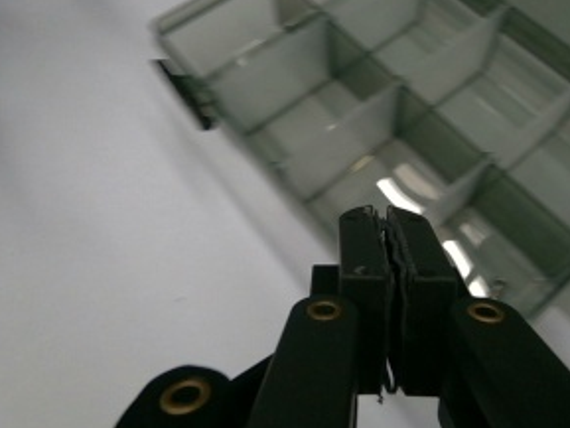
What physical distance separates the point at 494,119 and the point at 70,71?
23.3cm

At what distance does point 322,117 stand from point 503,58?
100mm

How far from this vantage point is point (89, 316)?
0.647ft

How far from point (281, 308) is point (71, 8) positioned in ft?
0.755

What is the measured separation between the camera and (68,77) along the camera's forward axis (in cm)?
25.5

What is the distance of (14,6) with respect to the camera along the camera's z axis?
0.938 ft

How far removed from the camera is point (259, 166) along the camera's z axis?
213 millimetres

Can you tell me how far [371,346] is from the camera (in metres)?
0.072

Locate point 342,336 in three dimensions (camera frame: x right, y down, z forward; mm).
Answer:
(8, 17, 61)

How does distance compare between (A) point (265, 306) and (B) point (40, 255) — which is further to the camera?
(B) point (40, 255)

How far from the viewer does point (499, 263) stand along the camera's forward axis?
174 mm

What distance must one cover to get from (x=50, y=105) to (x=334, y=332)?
243 millimetres

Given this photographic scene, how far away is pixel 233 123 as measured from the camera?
174 millimetres

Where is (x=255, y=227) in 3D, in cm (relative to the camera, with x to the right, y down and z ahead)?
(-1.3, 0.6, 20.0)

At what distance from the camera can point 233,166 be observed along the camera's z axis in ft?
0.706

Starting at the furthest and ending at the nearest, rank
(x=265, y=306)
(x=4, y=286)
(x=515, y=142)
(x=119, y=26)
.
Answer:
(x=119, y=26)
(x=4, y=286)
(x=265, y=306)
(x=515, y=142)

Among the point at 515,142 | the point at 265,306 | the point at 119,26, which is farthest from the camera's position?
the point at 119,26

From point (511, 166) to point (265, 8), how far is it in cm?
14.8

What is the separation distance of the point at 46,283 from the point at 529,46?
24.2cm

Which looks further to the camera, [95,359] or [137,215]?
[137,215]

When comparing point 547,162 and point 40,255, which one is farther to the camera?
point 40,255

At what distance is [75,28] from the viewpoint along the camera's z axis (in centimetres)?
27.1

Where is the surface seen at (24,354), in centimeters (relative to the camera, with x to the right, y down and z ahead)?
(-10.9, 5.9, 19.6)
